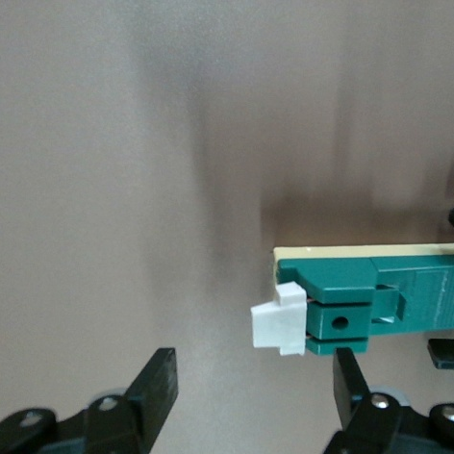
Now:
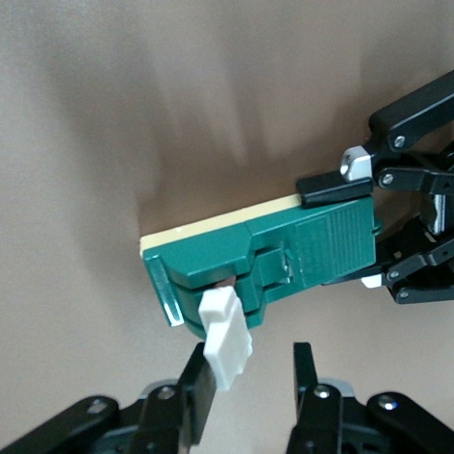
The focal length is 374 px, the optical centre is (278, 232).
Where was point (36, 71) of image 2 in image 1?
[248, 97]
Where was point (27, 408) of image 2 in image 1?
[130, 367]
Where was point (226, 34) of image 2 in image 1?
[401, 99]
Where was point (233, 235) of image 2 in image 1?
[360, 266]
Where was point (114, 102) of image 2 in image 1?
[296, 133]
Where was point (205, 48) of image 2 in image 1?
[381, 107]
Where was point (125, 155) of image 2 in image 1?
[288, 176]
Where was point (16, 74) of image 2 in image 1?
[233, 96]
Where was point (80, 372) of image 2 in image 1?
[182, 349]
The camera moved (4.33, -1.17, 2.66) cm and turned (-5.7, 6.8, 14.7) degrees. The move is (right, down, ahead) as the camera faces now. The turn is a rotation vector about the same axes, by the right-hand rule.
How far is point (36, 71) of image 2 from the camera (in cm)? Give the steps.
Same point in image 1: (248, 97)
Lens distortion: small
With the camera's turn undone = (248, 97) rotated by (5.7, -6.8, -14.7) degrees = (160, 69)
Disparity in x = 160 - 36 = 124 px
Pixels from centre = 160 - 278 = -118 px
Depth = (focal length × move right - pixels from centre × move ahead) / disparity = (374 × 4.33 - (-118) × 2.66) / 124 = (1619.42 - (-313.88)) / 124 = 1933.3 / 124 = 15.6 cm
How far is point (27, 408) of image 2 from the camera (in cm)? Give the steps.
Same point in image 1: (130, 367)
Lens distortion: small
With the camera's turn undone = (130, 367) rotated by (5.7, -6.8, -14.7) degrees = (119, 371)
Disparity in x = 119 - 27 = 92 px
Pixels from centre = 119 - 278 = -159 px
Depth = (focal length × move right - pixels from centre × move ahead) / disparity = (374 × 4.33 - (-159) × 2.66) / 92 = (1619.42 - (-422.94)) / 92 = 2042.36 / 92 = 22.2 cm
